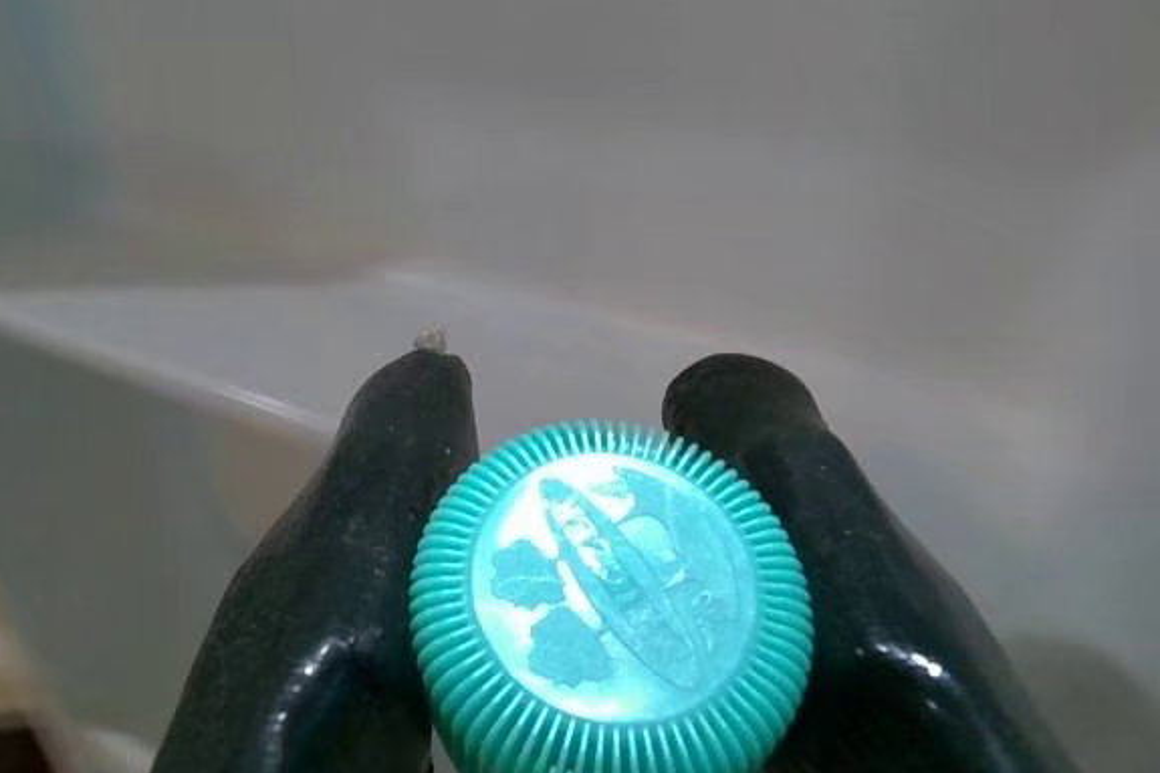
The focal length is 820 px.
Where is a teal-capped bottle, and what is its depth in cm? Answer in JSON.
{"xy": [612, 620], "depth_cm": 6.0}
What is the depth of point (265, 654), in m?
0.06
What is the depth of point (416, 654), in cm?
6.1
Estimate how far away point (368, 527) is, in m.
0.06
